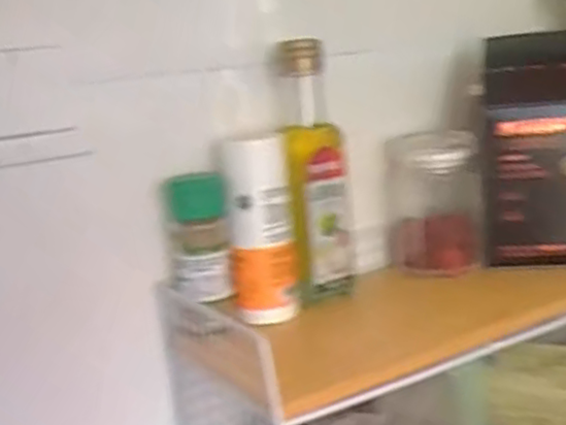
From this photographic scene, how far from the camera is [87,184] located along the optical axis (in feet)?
1.645

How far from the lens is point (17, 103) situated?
0.449 m

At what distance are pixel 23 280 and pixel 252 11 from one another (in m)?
0.316

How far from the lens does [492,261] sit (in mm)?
585

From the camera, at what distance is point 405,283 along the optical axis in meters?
0.554

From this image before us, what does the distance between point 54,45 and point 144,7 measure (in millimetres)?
101

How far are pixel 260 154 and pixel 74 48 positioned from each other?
14.5 centimetres

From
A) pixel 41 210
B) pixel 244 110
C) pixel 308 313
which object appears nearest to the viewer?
pixel 41 210

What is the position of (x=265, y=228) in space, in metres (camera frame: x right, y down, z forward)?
(-0.012, 0.011, 0.487)

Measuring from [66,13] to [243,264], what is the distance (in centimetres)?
20.3

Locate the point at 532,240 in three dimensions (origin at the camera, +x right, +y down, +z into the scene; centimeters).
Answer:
(20.0, 2.3, 58.5)

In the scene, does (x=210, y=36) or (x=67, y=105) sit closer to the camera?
(x=67, y=105)

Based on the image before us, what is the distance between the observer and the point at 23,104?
1.492ft

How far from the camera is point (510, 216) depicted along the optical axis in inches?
23.00

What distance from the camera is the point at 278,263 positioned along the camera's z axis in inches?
19.56

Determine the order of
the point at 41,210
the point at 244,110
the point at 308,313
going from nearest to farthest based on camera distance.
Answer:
the point at 41,210, the point at 308,313, the point at 244,110

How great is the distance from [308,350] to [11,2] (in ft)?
0.972

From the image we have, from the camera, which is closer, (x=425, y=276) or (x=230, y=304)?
(x=230, y=304)

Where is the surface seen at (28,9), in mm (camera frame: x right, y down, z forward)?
(-157, -125, 437)

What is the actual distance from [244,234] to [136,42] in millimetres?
174

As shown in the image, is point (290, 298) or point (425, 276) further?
point (425, 276)

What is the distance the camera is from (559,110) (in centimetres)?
54.9

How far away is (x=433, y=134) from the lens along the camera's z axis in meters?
0.583
